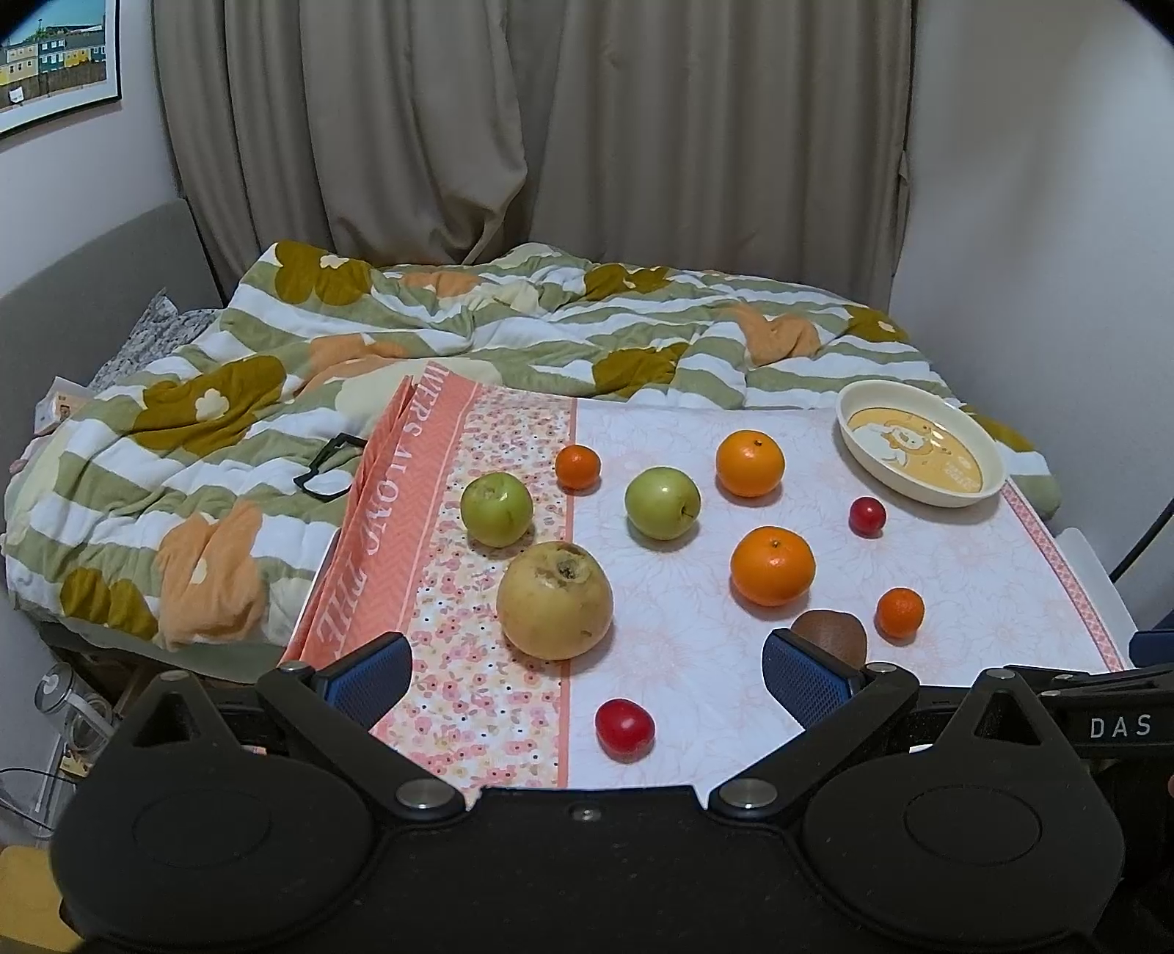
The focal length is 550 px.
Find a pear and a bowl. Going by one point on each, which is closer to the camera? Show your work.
Pear: pixel (555, 600), depth: about 30.3 cm
Bowl: pixel (866, 459), depth: about 45.7 cm
Depths: 30.3 < 45.7
Closer: pear
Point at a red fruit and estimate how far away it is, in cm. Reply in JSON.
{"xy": [624, 729], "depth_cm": 27.9}
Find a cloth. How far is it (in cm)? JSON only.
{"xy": [954, 558], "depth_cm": 39.6}
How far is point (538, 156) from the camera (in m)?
1.259
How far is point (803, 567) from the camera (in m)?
0.344
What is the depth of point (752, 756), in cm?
28.4
